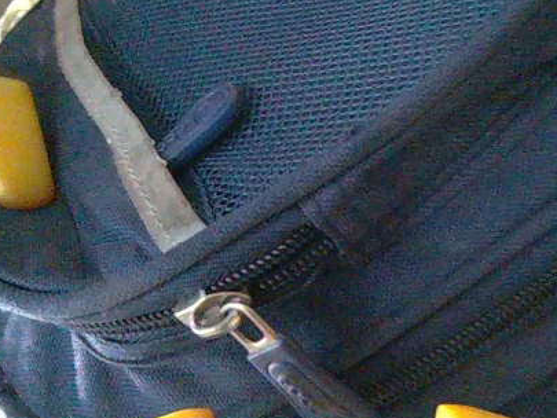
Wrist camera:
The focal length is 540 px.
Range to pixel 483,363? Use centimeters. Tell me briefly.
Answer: Along the camera's viewing axis, pixel 483,363 is 10.2cm out.
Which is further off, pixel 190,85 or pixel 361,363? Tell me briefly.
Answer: When pixel 190,85 and pixel 361,363 are compared by camera distance, the farther is pixel 190,85.
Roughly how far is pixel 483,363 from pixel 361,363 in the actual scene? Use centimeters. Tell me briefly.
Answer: The Euclidean distance from pixel 483,363 to pixel 361,363 measures 2.5cm.
